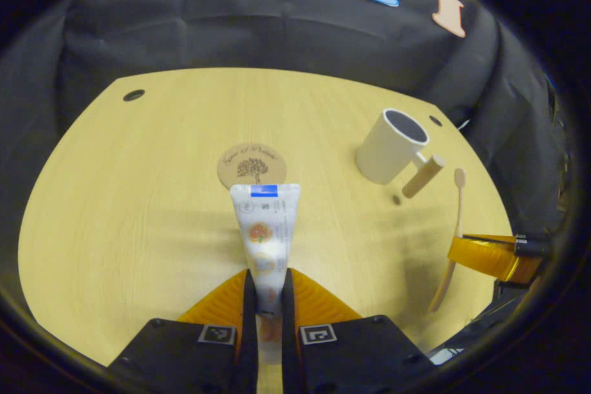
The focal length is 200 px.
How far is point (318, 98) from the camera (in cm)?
46.1
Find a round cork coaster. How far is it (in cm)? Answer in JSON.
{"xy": [250, 164], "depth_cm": 29.4}
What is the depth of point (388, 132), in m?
0.24
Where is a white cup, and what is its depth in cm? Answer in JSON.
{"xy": [395, 141], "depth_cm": 24.0}
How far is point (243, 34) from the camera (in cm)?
52.8
